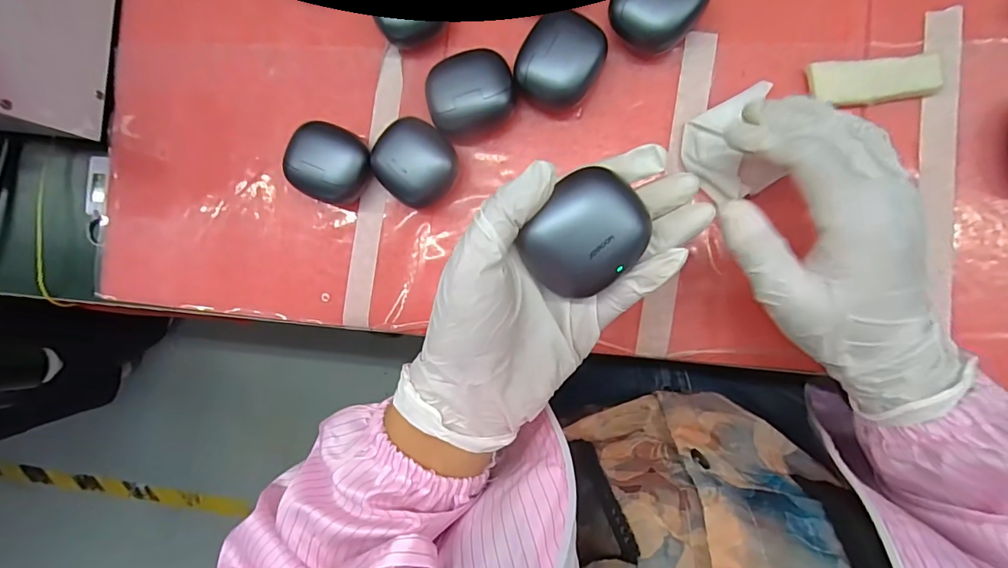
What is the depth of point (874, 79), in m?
0.266
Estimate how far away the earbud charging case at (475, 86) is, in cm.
29.9
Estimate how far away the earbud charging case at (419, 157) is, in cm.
30.5
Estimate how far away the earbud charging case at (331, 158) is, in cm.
31.4
